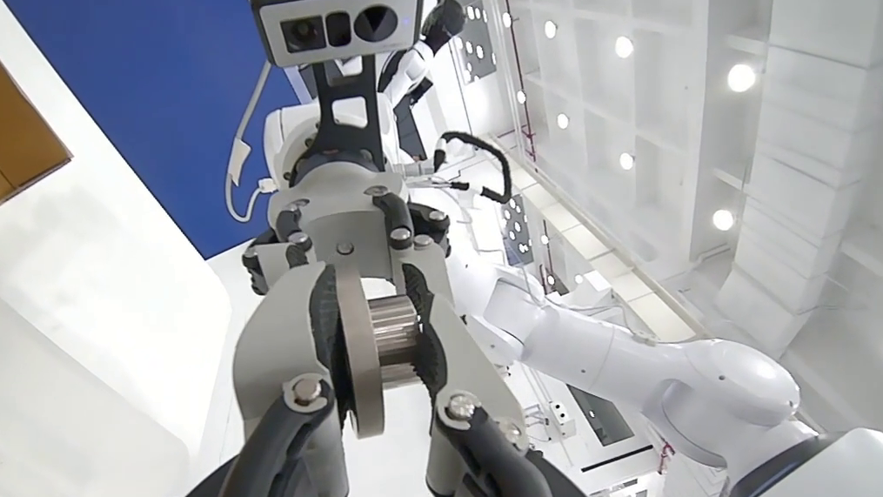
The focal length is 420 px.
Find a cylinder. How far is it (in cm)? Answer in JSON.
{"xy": [394, 316], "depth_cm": 12.5}
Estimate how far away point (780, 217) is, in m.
4.072
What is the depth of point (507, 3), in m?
6.438
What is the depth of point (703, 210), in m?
4.780
